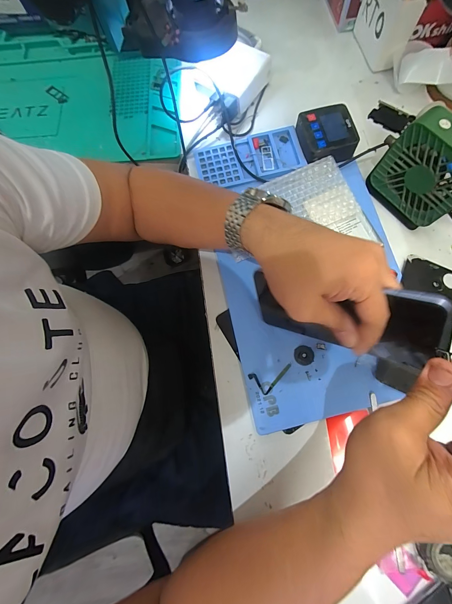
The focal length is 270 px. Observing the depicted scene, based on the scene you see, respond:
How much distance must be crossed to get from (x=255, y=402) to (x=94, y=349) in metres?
0.23

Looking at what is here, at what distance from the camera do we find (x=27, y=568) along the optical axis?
216 mm

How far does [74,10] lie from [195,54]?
0.12 meters

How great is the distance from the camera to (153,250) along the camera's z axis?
1162mm

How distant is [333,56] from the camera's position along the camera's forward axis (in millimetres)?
397

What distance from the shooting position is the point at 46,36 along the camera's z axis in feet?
1.48

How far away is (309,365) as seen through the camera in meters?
0.31

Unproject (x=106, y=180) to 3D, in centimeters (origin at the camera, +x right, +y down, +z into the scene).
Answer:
(-14.0, -14.6, 32.0)

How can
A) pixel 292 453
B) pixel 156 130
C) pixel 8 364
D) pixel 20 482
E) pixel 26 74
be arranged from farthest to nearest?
pixel 26 74 > pixel 156 130 > pixel 292 453 > pixel 20 482 > pixel 8 364

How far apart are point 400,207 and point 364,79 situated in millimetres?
236

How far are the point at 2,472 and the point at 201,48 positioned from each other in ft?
1.46

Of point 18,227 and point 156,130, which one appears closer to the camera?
point 18,227

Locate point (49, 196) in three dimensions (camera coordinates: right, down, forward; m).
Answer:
(-0.153, -0.095, 0.241)

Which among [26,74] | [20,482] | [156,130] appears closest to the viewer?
[20,482]

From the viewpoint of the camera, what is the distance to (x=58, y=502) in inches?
9.78

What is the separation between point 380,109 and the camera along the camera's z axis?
366 millimetres

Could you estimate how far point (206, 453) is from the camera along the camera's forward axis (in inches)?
18.84

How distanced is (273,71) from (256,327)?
39.9cm

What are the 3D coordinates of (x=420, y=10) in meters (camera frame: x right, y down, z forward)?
(0.255, -0.380, 0.305)

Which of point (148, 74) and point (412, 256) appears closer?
point (412, 256)

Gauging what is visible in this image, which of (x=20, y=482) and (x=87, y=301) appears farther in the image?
(x=87, y=301)

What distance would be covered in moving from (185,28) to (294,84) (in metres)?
0.19

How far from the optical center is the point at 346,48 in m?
0.39
